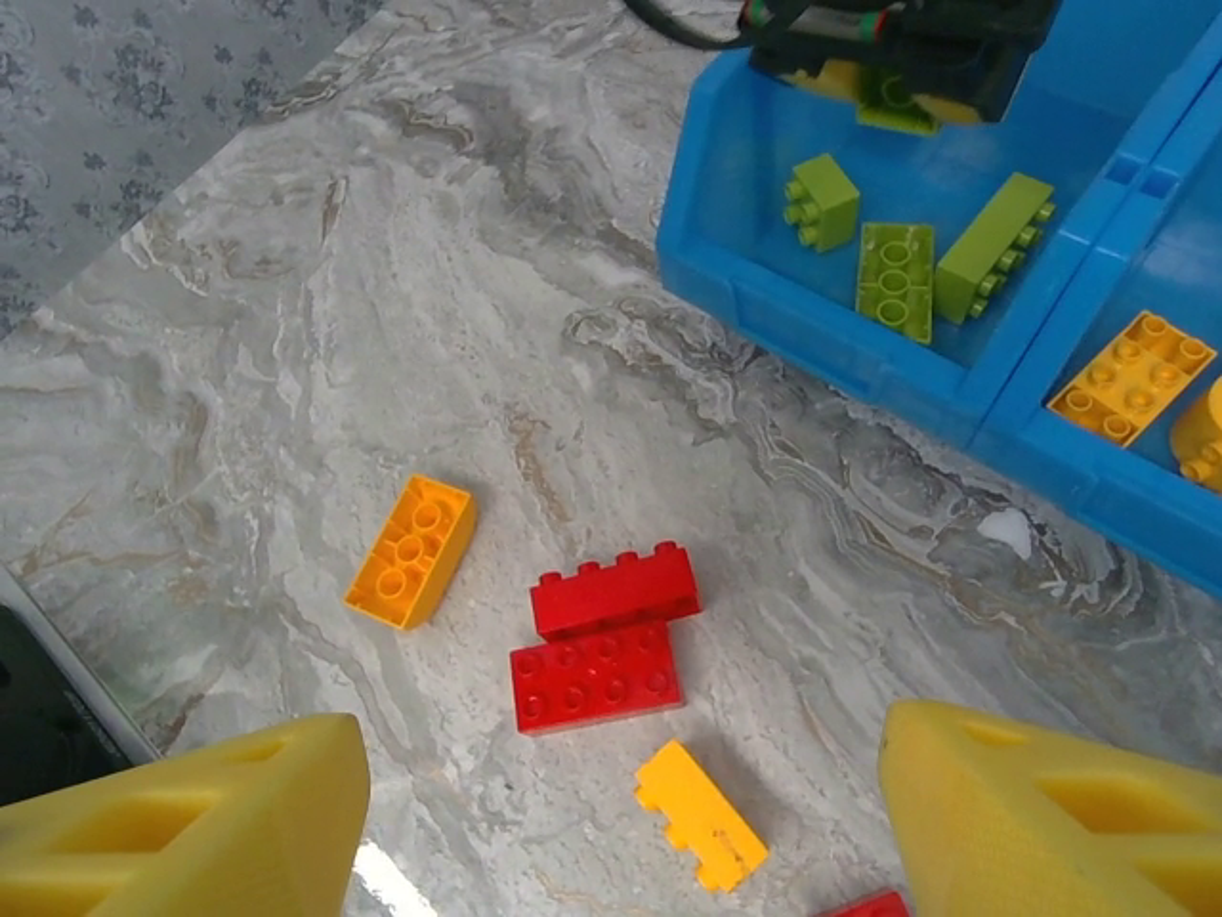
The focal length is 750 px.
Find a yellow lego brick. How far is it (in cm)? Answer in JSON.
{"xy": [707, 826], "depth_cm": 24.6}
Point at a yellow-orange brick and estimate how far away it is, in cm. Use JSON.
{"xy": [1131, 383], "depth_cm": 29.5}
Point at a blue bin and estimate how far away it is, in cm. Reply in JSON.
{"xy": [1114, 81], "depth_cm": 36.0}
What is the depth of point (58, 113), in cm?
46.5
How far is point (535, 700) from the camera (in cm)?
28.3
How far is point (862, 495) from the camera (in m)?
0.318
